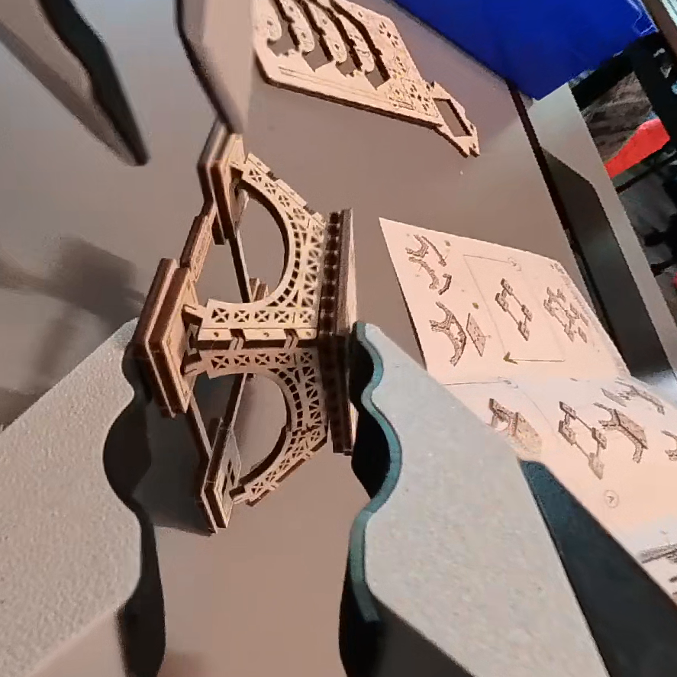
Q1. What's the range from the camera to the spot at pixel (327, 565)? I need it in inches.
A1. Around 7.9 inches

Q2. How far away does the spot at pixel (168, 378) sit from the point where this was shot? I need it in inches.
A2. Around 4.8 inches

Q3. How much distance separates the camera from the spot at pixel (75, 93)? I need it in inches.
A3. Around 5.1 inches

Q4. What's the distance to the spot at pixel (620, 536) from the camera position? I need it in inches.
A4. Around 11.4 inches

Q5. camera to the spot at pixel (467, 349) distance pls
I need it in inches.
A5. Around 12.7 inches

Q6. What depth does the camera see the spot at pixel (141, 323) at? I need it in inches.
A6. Around 4.6 inches

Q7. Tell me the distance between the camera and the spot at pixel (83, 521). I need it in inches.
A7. Around 2.9 inches

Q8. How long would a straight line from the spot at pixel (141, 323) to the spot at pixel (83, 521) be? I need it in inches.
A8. Around 2.0 inches

